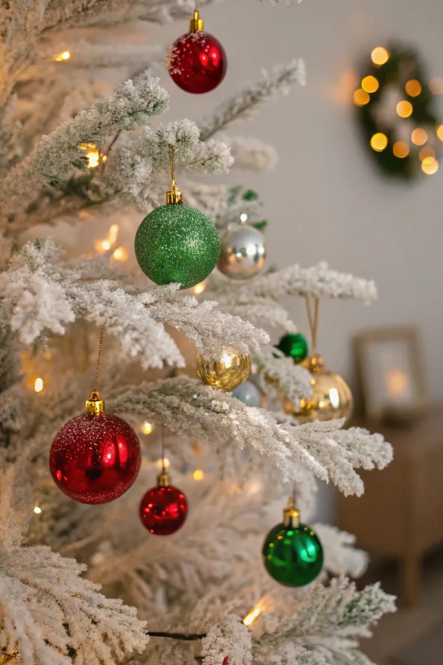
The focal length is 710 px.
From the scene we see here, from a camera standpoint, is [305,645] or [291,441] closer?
[291,441]

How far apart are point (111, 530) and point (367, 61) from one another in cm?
192

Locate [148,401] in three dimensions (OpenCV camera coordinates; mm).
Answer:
(-78, 74, 767)

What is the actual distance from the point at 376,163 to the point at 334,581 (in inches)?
75.2

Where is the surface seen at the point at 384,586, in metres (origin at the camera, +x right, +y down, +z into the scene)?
(0.56, 0.88, 2.51)

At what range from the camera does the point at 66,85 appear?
1002 mm

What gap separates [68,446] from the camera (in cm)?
68

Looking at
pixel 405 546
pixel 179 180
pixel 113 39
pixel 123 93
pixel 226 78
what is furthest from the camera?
pixel 405 546

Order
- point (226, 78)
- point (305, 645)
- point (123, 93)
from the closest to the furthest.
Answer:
point (123, 93) < point (305, 645) < point (226, 78)

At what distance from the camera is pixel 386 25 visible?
2.48 meters

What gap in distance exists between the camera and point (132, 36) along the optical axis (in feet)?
4.09

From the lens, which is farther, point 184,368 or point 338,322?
point 338,322

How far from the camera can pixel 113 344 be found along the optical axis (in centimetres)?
101

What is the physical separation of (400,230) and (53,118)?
1904 millimetres

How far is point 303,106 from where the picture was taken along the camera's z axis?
215 cm

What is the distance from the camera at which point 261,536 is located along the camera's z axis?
1.13m

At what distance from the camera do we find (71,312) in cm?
53

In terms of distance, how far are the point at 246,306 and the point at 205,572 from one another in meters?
0.44

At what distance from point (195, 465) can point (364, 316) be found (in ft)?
4.69

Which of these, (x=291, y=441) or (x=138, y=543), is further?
(x=138, y=543)

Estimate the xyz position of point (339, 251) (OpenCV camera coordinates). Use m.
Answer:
(0.39, -0.27, 2.34)

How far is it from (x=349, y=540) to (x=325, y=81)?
160cm

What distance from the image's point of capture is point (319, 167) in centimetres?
226
